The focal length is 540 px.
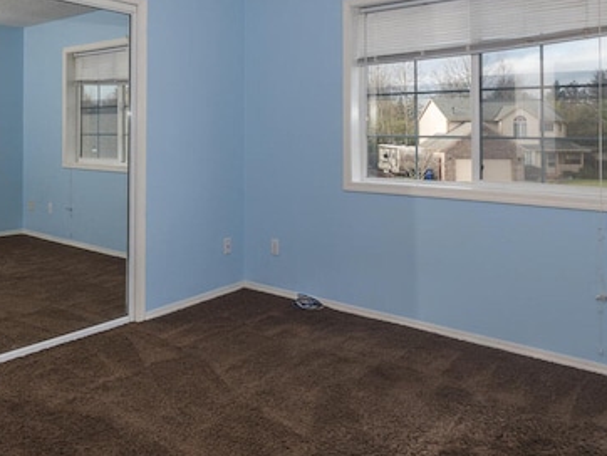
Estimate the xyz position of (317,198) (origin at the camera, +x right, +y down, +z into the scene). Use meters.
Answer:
(0.08, -0.22, 4.00)

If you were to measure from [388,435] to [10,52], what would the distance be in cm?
406

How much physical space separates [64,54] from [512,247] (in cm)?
359

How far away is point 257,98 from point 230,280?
1471mm

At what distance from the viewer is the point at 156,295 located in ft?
11.9

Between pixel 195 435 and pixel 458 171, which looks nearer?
pixel 195 435

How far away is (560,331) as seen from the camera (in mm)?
3252

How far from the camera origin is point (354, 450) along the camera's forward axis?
2235 mm

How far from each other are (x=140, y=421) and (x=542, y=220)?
2.39m

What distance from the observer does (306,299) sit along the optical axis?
13.1 feet

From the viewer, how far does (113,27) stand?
3604mm

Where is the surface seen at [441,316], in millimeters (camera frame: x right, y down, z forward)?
(840, 544, 3603)

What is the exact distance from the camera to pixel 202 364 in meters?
2.91

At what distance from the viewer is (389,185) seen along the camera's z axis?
3693 millimetres

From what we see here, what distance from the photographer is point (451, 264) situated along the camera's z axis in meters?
3.54

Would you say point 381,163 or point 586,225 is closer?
point 586,225

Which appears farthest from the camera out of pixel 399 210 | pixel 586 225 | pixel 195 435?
pixel 399 210

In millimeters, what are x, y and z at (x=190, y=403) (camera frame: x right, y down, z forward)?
(-532, 807, 2485)

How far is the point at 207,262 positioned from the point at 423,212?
1598 millimetres

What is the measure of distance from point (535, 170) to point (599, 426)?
1454 millimetres

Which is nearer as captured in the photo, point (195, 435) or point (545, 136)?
point (195, 435)

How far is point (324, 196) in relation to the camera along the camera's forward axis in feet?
13.0

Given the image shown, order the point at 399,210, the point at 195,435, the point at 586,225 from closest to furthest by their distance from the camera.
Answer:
1. the point at 195,435
2. the point at 586,225
3. the point at 399,210
